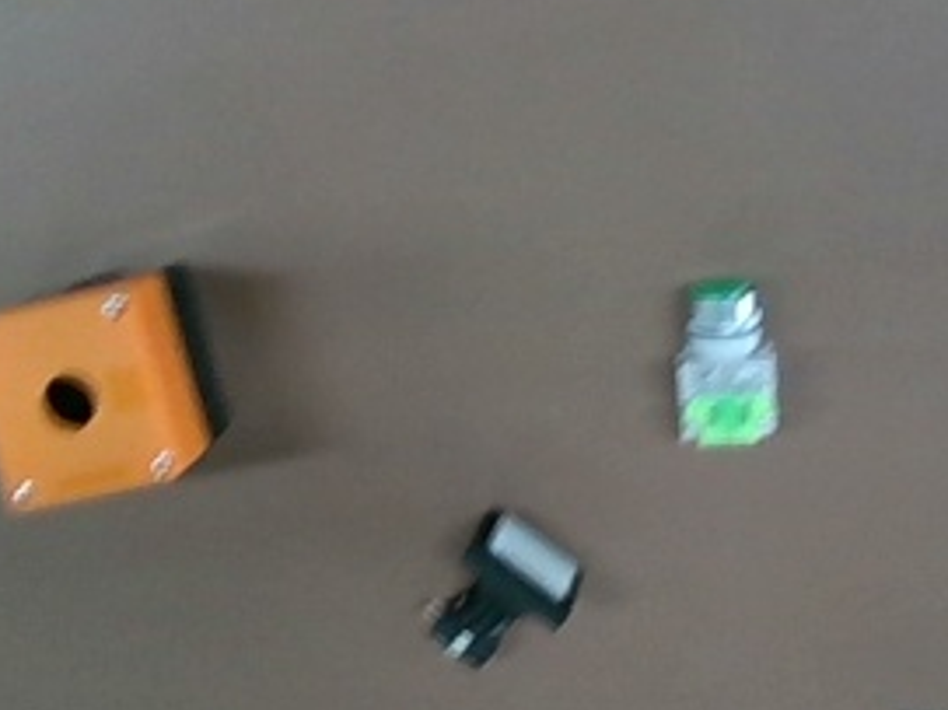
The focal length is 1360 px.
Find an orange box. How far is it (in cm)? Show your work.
Pixel: (82, 379)
Opposite edges: (57, 299), (116, 490)
Size in the image = √((116 - 57)² + (490 - 299)²) = 200 px
Physical size ≈ 7.8 cm
Depth = focal length · physical size / size in the image = 1360 · 7.8 / 200 = 53.0 cm
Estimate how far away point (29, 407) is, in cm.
52.4
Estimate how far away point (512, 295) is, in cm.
57.1
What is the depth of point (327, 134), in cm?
56.3
